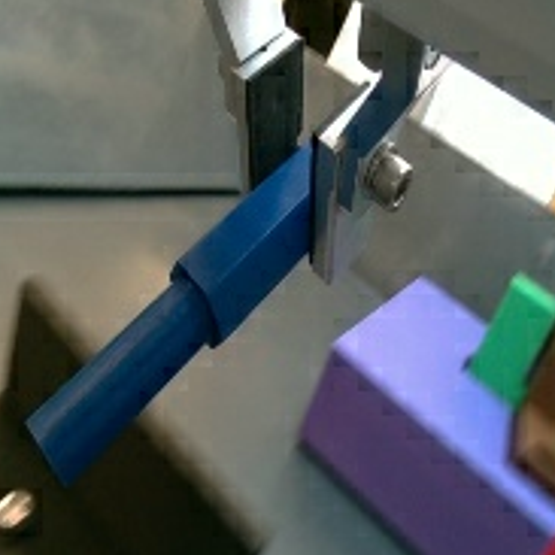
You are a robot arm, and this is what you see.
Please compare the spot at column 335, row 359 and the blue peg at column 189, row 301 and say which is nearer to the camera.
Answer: blue peg at column 189, row 301
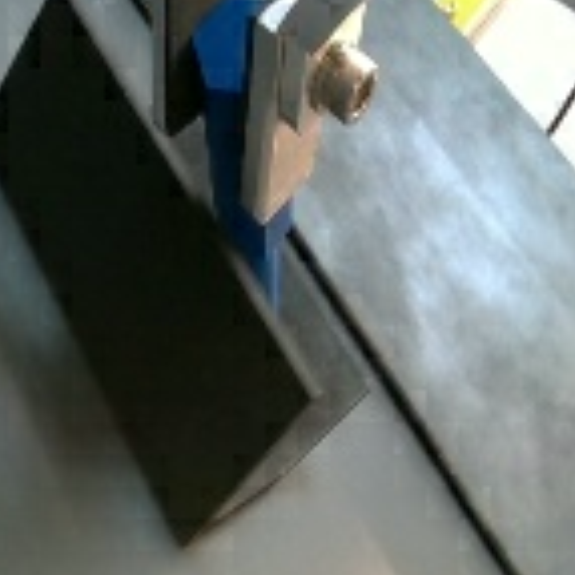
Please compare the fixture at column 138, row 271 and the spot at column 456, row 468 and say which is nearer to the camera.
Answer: fixture at column 138, row 271
